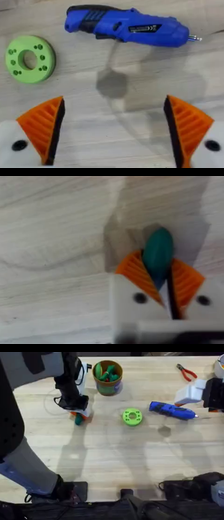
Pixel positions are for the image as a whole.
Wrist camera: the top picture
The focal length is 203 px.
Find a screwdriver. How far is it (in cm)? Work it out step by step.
Pixel: (124, 27)
Edge pixels: (66, 18), (189, 32)
Size in the image = sqrt((189 - 66)^2 + (32 - 18)^2) = 124 px
True size: about 19.8 cm
Depth = focal length * true size / size in the image = 203 * 19.8 / 124 = 32.4 cm
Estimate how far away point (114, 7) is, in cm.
33.2
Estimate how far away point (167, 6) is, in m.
0.347
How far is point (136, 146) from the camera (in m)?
0.400
